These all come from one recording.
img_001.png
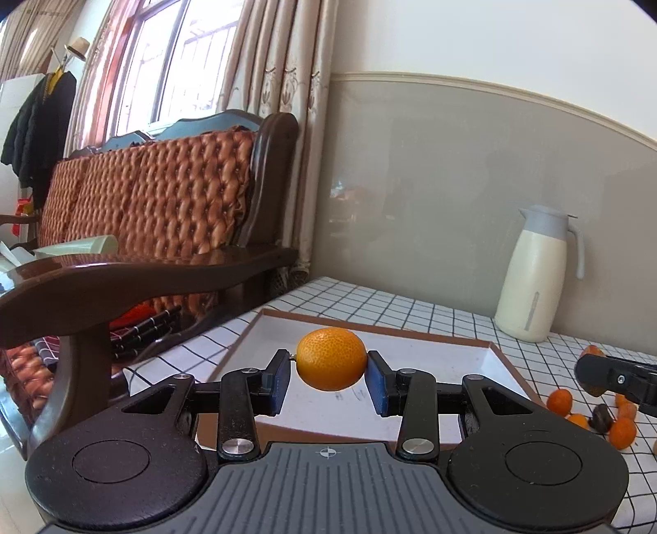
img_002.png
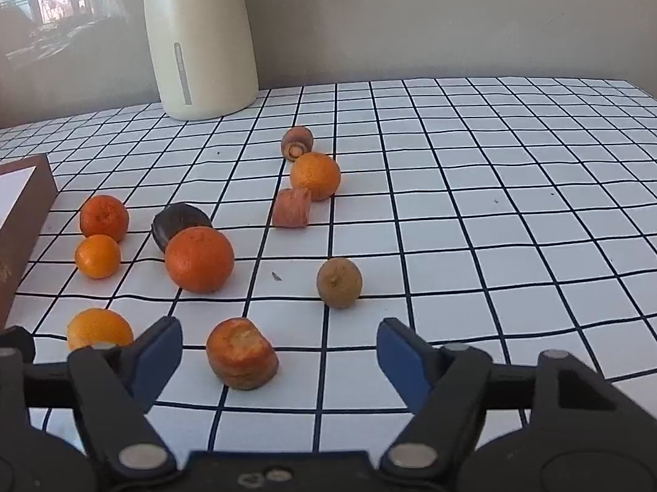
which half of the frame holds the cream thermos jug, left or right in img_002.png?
left
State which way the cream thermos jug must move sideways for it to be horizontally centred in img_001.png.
left
